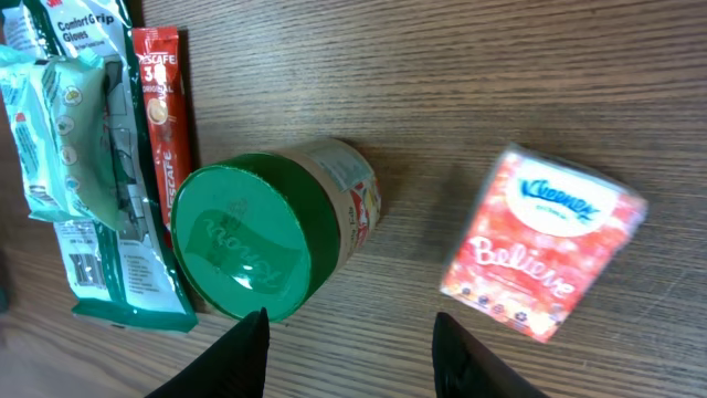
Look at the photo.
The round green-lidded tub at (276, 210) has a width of 0.06 m.
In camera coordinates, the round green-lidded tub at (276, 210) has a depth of 0.12 m.
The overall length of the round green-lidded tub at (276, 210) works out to 0.09 m.
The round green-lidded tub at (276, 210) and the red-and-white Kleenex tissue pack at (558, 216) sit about 0.11 m from each other.
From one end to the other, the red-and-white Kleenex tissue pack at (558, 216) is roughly 0.07 m.
